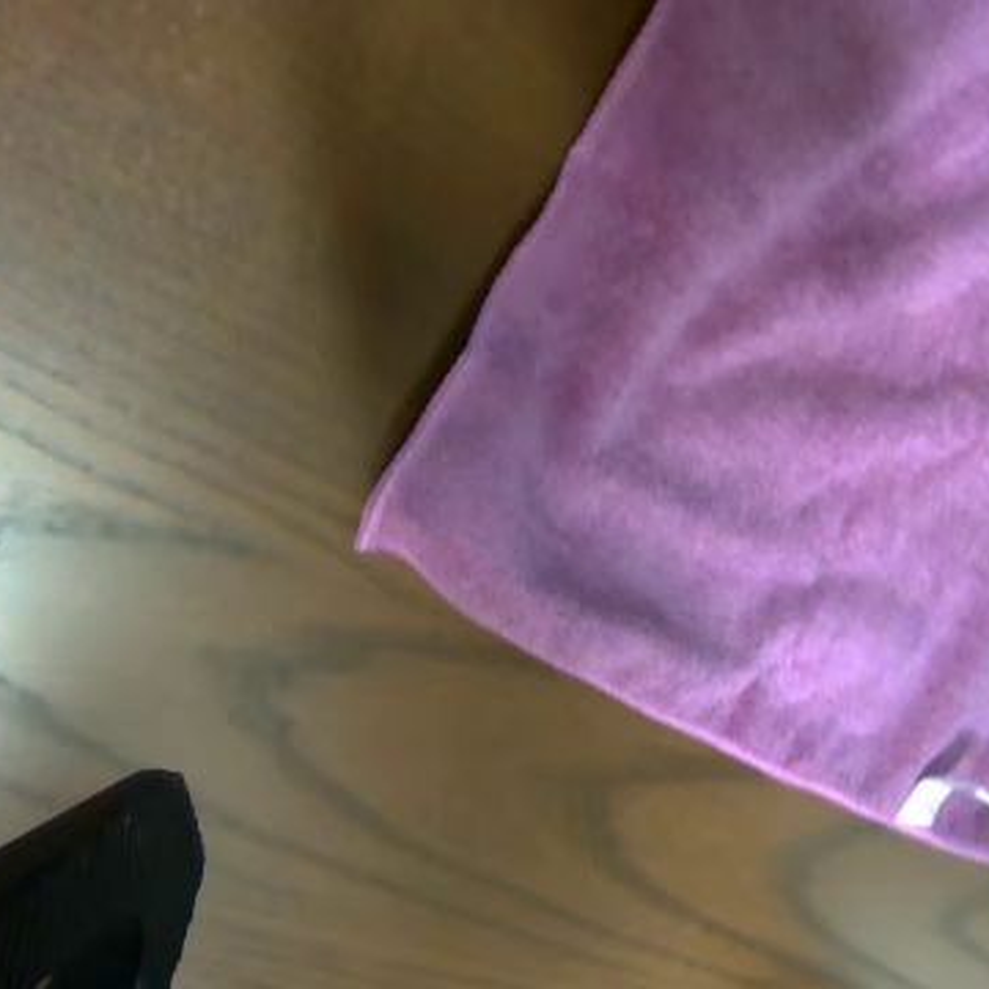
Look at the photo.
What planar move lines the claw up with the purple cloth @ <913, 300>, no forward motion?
right: 10 cm and up: 0 cm
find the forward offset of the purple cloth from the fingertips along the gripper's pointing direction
21 cm
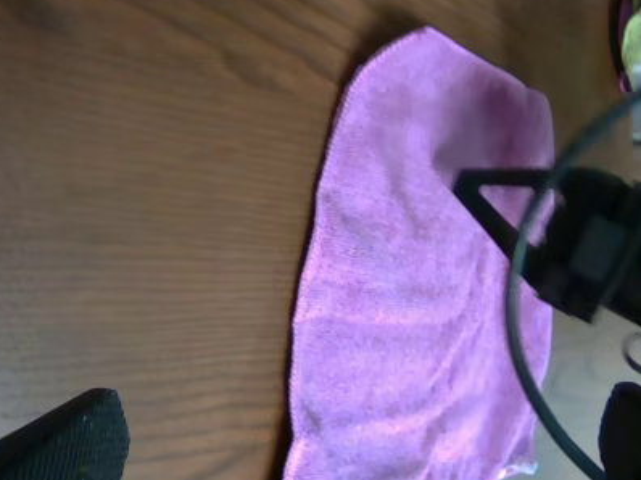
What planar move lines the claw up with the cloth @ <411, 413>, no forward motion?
right: 4 cm and down: 20 cm
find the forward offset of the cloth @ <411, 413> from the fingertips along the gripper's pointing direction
19 cm
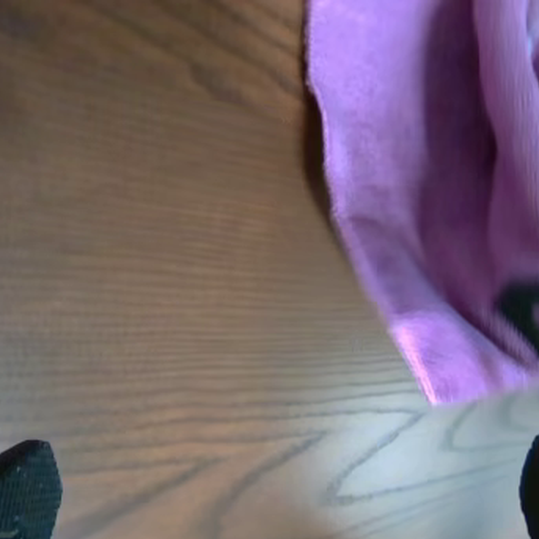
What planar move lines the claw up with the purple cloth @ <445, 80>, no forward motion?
right: 10 cm and up: 5 cm
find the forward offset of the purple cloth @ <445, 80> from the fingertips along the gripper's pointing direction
27 cm
